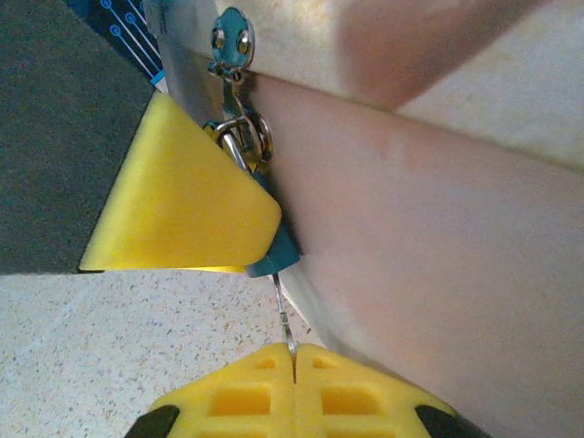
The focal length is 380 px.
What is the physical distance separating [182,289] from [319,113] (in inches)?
9.22

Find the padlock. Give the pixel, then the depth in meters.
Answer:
[285,251], 0.093 meters

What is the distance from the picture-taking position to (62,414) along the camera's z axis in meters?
0.25

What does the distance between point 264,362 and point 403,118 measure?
58 mm

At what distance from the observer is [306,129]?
73 mm

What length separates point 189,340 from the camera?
239 mm

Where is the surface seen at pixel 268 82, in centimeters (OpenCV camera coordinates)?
(-0.5, -2.9, 8.1)

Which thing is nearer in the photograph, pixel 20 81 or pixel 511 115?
pixel 511 115

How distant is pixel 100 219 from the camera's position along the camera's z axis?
65mm

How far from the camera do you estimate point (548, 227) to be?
0.04 m

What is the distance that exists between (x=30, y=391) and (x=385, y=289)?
0.32m

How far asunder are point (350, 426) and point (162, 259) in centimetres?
4.4

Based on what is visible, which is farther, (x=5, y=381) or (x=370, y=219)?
(x=5, y=381)

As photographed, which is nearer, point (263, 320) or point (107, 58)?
point (107, 58)

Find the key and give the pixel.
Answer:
(283, 312)

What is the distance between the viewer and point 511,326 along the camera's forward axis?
0.148 ft

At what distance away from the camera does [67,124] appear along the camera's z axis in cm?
6.4

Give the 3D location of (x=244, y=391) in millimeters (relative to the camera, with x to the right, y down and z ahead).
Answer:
(-9, 33, 72)

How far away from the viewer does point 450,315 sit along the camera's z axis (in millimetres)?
53
